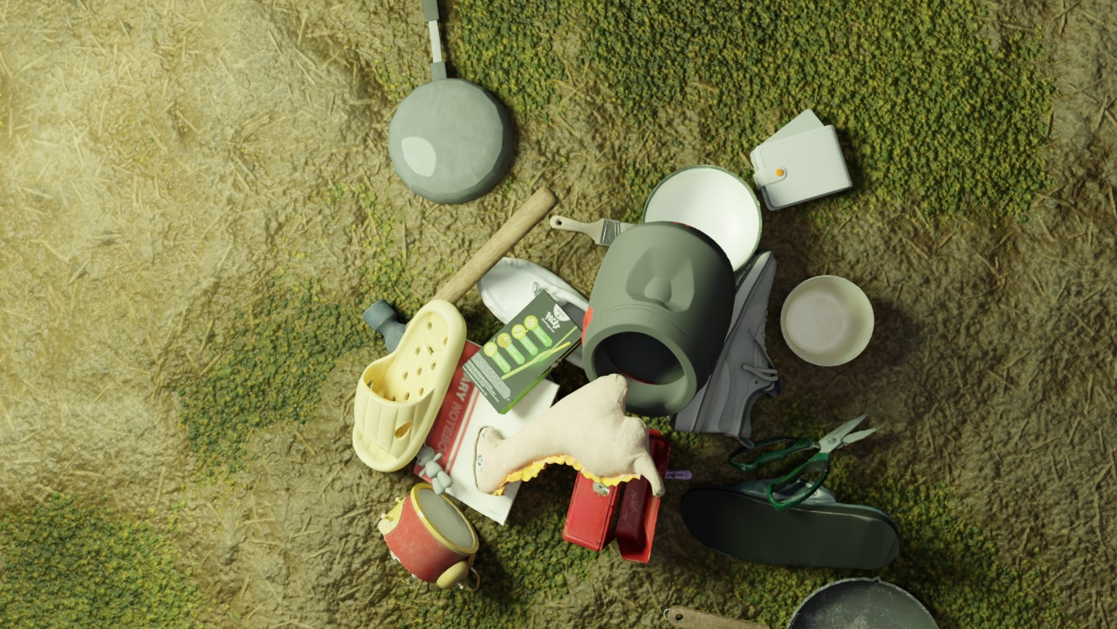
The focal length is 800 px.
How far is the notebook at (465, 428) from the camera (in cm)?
107.0
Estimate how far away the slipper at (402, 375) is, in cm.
104.2
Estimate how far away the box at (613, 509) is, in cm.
102.8
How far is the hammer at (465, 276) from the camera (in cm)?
105.7
